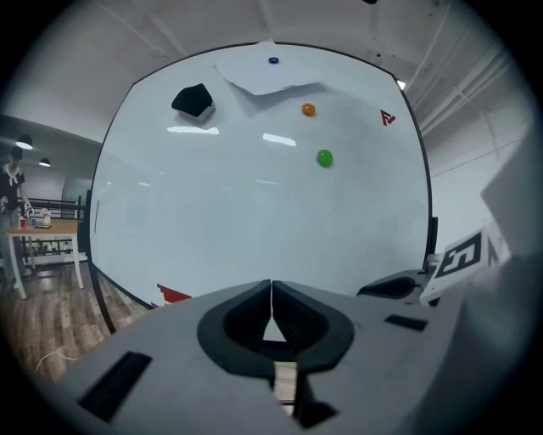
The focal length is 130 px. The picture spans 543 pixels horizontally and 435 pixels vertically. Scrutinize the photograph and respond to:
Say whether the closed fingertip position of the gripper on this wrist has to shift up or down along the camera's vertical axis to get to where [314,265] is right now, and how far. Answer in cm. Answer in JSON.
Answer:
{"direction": "down", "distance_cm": 3.7}

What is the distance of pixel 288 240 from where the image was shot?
0.747 ft

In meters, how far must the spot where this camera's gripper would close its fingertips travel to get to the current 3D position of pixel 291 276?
0.13

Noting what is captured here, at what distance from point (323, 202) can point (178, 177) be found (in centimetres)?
30.3

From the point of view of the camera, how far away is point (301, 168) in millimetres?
229

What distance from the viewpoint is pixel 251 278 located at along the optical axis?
0.750ft

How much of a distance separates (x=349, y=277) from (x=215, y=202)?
1.001 ft

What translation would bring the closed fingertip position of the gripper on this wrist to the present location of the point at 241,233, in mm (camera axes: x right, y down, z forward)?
(-64, -25, 120)

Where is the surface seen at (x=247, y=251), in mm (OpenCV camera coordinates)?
(-46, 62, 229)

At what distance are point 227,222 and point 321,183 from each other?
0.19m

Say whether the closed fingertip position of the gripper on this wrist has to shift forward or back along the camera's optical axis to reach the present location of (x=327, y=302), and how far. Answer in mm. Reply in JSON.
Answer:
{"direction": "back", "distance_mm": 42}

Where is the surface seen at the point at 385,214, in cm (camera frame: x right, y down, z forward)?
(24.5, -0.7, 22.4)

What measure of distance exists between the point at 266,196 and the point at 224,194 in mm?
81

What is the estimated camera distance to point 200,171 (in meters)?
0.23

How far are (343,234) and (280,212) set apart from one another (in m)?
0.13

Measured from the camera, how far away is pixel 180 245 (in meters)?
0.23

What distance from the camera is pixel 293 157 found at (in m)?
0.23

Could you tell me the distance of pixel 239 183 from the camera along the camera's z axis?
0.23m

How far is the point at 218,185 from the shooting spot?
232 mm

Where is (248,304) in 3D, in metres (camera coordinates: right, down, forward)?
(-0.016, 0.056, 0.073)

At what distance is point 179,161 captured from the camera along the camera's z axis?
0.23m

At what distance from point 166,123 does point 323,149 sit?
399 millimetres
